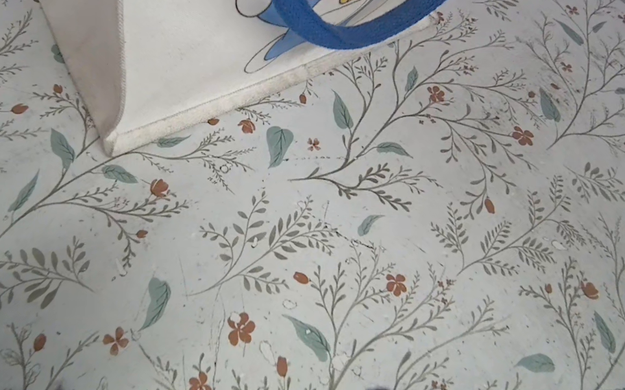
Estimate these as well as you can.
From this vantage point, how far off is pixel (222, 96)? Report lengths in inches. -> 11.0in
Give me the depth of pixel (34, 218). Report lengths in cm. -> 22.8cm
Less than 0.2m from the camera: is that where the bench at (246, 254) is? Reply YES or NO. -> NO
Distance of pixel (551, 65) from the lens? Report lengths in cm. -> 43.8cm
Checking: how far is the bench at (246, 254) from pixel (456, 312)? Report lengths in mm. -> 136mm
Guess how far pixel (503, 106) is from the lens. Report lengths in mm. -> 395mm
